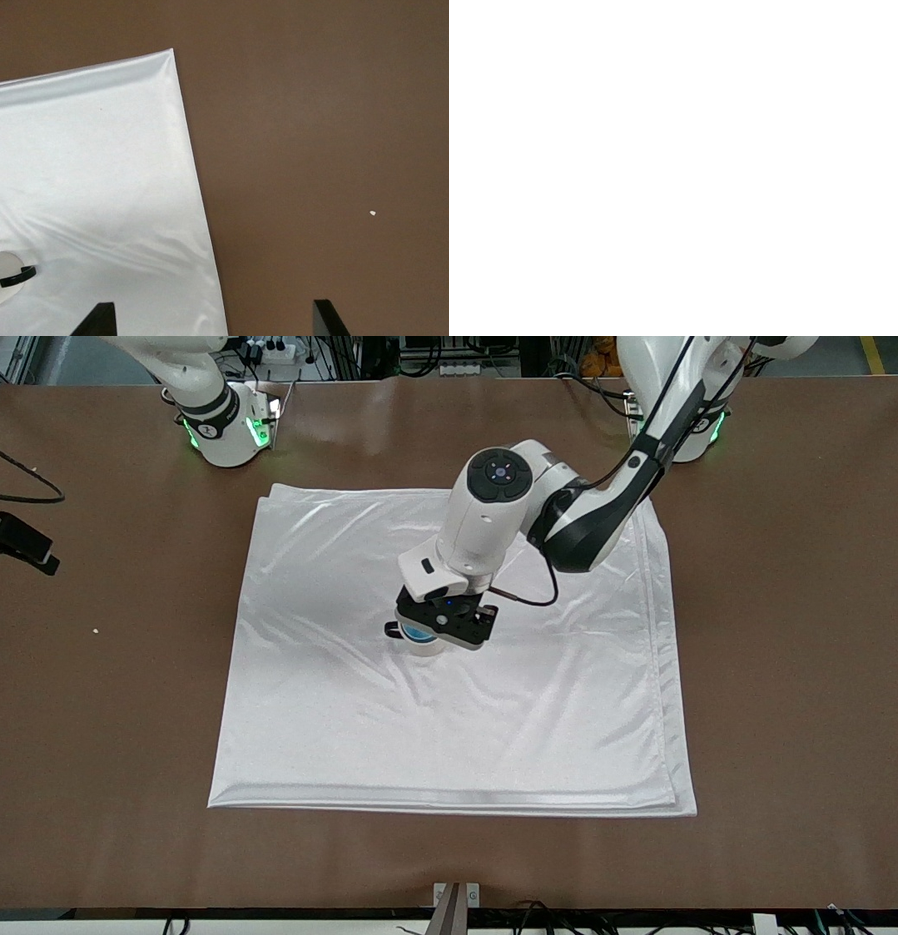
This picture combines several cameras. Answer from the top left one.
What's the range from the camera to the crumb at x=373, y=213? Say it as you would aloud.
Six hundred one millimetres.
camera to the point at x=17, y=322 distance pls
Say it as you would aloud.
Six hundred forty-six millimetres.
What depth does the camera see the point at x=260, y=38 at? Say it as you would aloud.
Five hundred ninety-eight millimetres.
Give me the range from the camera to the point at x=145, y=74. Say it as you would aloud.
Six hundred nine millimetres.
